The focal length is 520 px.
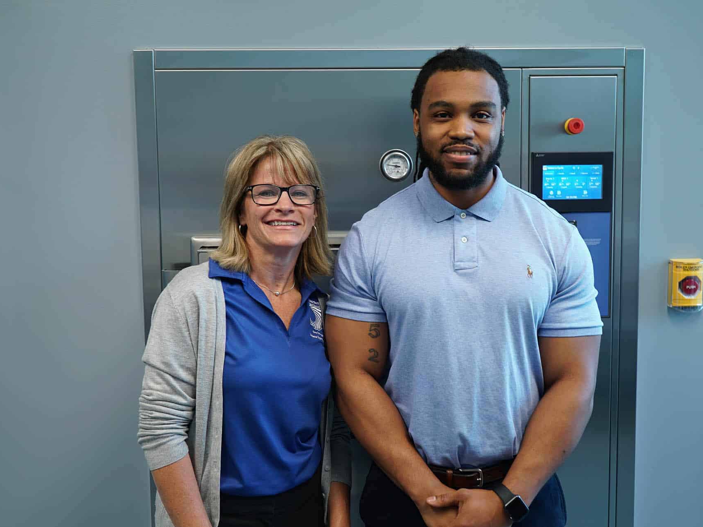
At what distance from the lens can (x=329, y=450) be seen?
4.53 feet

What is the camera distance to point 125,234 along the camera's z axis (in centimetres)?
164

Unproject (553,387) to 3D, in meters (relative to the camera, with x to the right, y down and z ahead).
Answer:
(0.48, 0.30, 1.24)

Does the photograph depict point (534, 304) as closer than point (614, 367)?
Yes

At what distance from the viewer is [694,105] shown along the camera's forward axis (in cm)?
161

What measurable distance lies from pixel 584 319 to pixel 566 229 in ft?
0.74

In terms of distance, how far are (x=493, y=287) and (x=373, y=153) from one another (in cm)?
65

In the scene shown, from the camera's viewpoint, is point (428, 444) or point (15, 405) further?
point (15, 405)

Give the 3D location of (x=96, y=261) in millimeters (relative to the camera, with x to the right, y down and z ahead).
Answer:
(-789, -7, 1648)

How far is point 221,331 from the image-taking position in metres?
1.18

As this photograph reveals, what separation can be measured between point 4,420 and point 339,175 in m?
1.31

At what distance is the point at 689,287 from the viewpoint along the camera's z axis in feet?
5.30

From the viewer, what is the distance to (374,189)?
1641mm

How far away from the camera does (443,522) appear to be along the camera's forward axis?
3.91 feet

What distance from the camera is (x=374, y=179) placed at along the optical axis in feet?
5.38

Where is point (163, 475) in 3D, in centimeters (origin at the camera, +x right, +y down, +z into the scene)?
(-42, 47, 117)

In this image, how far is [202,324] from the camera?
3.84ft

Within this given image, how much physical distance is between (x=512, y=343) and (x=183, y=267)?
3.32ft

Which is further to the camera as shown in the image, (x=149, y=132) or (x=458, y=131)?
(x=149, y=132)

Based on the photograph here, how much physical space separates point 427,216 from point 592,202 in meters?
0.65

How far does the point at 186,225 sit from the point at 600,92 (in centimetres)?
134
